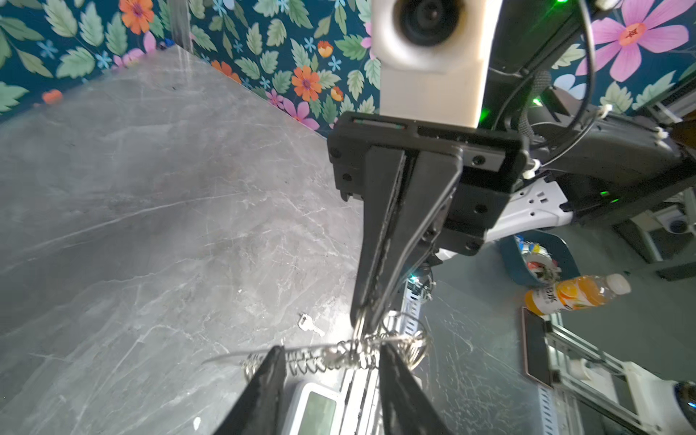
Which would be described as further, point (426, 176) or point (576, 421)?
point (576, 421)

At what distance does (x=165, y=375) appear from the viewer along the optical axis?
0.35m

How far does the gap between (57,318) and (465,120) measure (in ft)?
1.72

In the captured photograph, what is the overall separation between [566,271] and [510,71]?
2.864 ft

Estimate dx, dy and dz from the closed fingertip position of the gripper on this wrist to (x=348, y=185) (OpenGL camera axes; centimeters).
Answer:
(1.1, 7.3, -6.9)

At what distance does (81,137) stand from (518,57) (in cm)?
66.3

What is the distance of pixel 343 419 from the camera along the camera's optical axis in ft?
1.27

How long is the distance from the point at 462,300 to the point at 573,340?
1.195 ft

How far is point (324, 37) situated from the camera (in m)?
0.57

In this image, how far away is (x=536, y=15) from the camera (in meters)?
0.13

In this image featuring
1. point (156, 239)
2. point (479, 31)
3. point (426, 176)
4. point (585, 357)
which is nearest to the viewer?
point (479, 31)

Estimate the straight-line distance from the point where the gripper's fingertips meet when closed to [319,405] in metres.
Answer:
0.34

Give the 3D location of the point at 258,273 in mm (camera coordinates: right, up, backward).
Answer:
(-142, -93, -458)

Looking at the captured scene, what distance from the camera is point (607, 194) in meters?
0.31

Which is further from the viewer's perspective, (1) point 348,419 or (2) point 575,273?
(2) point 575,273

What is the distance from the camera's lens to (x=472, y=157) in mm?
122

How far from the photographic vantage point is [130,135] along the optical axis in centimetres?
48.9

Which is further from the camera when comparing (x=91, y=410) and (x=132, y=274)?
(x=132, y=274)

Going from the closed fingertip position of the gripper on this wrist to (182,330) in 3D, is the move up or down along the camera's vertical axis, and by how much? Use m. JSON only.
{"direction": "down", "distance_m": 0.110}

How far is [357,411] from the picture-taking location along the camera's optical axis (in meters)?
0.40

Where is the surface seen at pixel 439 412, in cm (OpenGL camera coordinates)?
(20.2, -34.2, -46.0)

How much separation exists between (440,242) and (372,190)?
6.7 centimetres

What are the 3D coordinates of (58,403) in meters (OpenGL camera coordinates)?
(-0.342, -0.213, -0.299)

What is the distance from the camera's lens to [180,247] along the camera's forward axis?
1.409ft

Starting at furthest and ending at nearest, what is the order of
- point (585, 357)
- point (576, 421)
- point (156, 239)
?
point (585, 357) → point (576, 421) → point (156, 239)

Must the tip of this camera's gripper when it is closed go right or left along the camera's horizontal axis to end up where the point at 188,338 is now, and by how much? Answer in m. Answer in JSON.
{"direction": "left", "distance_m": 0.224}

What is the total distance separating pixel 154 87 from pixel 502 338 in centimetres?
100.5
